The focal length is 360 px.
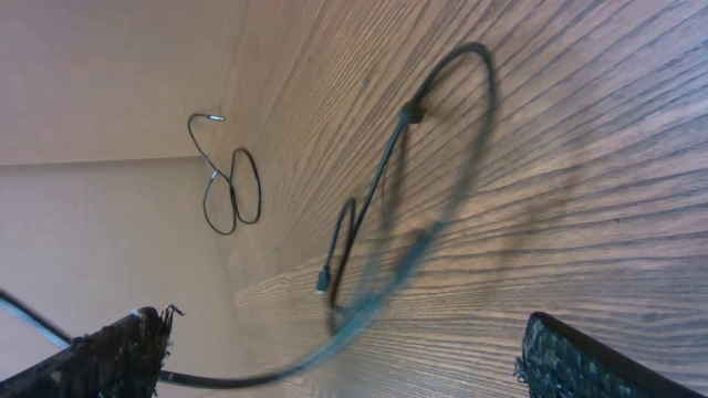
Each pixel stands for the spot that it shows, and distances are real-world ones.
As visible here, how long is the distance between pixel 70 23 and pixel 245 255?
1.583 feet

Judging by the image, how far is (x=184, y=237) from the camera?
97.3 cm

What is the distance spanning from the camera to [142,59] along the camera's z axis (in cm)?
57.1

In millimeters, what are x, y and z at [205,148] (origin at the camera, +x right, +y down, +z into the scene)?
(-385, -128, 946)

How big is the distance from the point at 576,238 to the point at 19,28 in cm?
65.8

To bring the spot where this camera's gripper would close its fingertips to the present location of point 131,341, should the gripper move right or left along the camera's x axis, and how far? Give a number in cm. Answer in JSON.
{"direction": "left", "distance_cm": 4.7}

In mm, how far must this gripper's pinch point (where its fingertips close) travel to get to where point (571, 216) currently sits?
126

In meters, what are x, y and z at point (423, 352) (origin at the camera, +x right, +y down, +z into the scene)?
(0.056, 0.120, 0.276)

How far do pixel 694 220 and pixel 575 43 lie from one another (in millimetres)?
83

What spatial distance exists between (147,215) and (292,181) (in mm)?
680

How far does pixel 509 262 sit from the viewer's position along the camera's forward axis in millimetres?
197

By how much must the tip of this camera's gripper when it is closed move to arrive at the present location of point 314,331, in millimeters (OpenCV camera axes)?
(-47, 141, 376)

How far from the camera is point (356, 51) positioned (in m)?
0.295

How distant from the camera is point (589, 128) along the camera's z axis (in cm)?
15.2

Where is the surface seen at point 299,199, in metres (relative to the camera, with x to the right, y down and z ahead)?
(-0.065, 0.003, 0.451)

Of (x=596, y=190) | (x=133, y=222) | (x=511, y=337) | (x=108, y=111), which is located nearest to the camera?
(x=596, y=190)

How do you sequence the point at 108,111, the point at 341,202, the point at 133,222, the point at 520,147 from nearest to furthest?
1. the point at 520,147
2. the point at 341,202
3. the point at 108,111
4. the point at 133,222

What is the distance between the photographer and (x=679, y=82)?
12.5 cm

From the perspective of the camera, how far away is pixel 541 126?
0.170m

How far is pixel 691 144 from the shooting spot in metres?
0.125

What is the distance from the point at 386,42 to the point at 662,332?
0.227m

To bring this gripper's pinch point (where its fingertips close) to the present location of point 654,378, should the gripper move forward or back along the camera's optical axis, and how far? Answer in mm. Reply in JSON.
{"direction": "back", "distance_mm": 34}

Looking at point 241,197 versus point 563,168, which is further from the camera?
point 241,197

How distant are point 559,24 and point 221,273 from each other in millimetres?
984

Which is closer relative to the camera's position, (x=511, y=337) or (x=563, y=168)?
(x=563, y=168)

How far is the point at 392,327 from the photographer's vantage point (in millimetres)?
308

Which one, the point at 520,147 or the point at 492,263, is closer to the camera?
the point at 520,147
